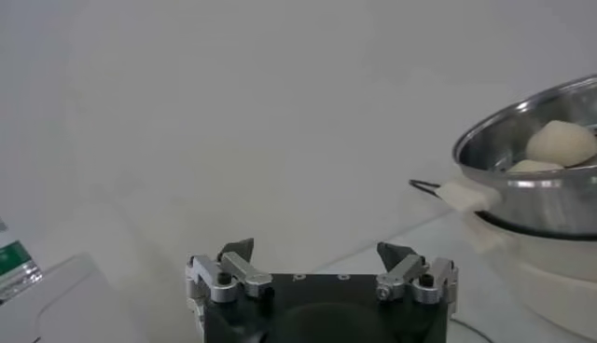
**Question:** Are the camera and the steamer at <536, 176> separated by more than 70 centimeters? True or false?
**Answer:** false

**Question:** Are the camera and the spot at <227, 138> separated by more than 50 centimeters? True or false?
**Answer:** true

**Question:** Are the camera and the spot at <292, 45> separated by more than 89 centimeters? True or false?
**Answer:** false

**Question:** Are the camera and the spot at <478, 236> separated by more than 30 centimeters? True or false?
**Answer:** true

**Question:** Are the camera and the spot at <298, 269> separated by more than 200 centimeters? True or false?
**Answer:** false

**Question:** Are the camera and the spot at <531, 216> separated by more than 21 centimeters? True or false?
**Answer:** true

**Question:** Estimate how far from the lens the spot at <520, 207> is. Tell me briefly.
**Answer:** The depth is 33.6 centimeters.

